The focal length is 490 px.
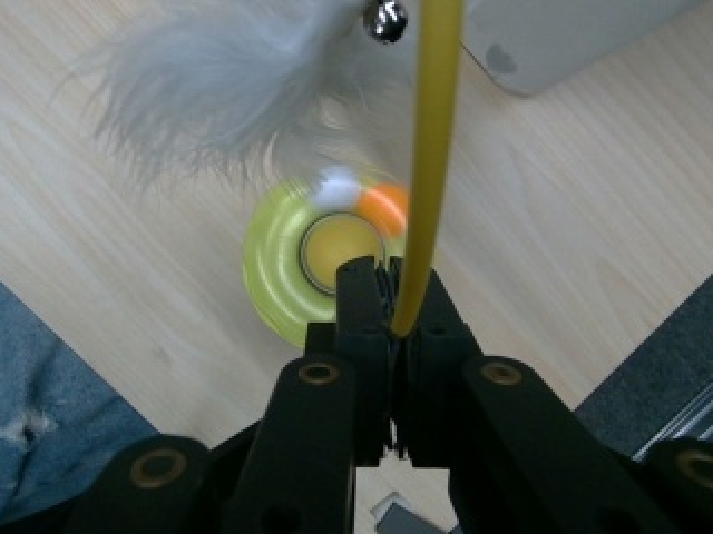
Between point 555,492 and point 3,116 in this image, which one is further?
point 3,116

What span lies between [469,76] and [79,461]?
1.057ft

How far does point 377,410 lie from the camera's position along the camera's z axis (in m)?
0.084

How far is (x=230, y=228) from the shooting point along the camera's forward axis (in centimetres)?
26.5

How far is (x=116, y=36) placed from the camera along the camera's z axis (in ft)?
0.827

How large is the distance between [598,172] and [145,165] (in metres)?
0.257

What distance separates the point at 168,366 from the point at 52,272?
80 mm

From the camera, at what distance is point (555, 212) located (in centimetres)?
28.6

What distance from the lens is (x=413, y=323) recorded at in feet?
0.280

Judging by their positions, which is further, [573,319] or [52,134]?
[573,319]

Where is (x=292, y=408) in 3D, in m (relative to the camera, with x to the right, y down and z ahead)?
(-0.009, 0.019, 0.066)

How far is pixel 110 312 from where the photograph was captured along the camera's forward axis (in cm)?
26.0

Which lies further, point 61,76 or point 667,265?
point 667,265

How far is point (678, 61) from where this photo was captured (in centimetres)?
28.9

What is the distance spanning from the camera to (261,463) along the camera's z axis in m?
0.055

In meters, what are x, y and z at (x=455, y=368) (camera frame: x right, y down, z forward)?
(0.016, 0.017, 0.081)

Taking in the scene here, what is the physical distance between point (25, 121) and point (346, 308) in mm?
249
